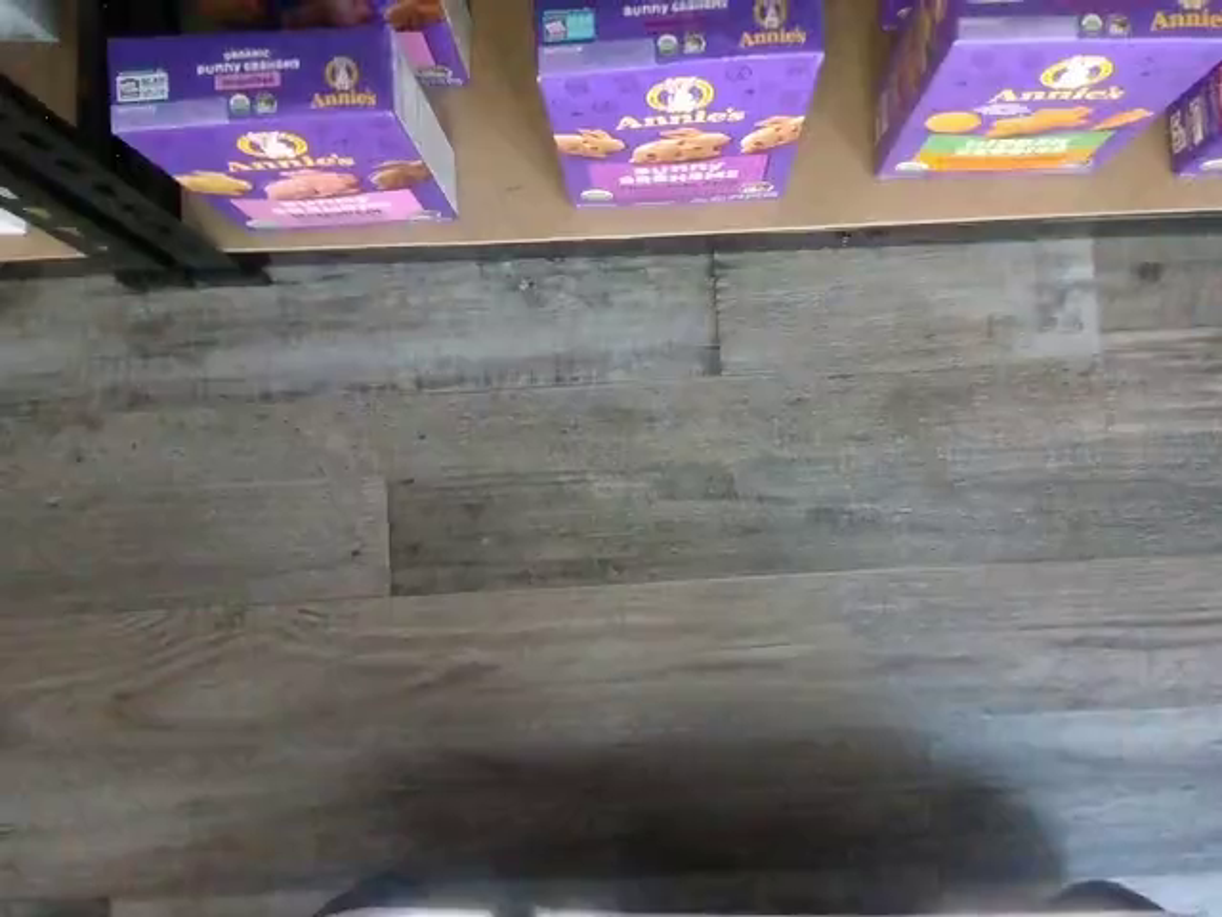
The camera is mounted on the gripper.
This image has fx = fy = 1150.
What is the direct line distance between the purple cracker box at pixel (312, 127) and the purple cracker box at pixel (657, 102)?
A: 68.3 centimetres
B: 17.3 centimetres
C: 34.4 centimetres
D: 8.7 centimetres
B
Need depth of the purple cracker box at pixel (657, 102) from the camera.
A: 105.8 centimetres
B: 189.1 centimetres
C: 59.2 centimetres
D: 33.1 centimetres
C
